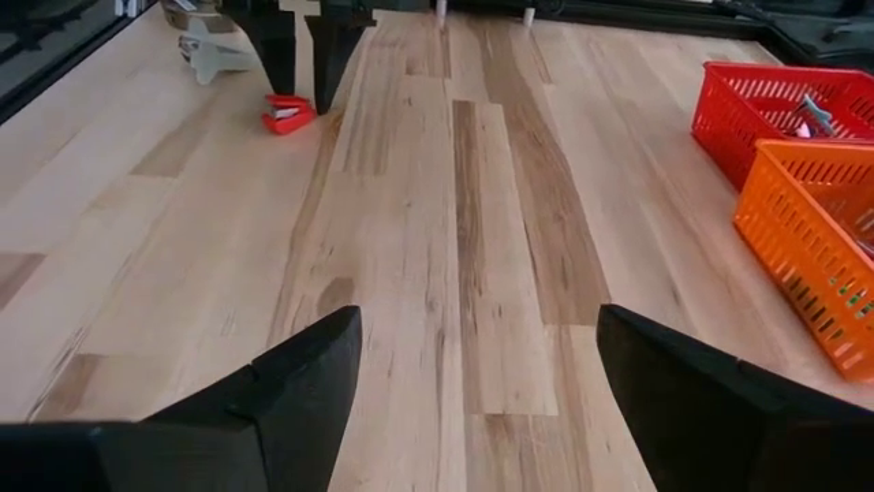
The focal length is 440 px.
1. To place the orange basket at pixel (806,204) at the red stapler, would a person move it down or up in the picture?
Up.
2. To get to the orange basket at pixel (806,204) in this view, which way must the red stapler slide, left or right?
Right.
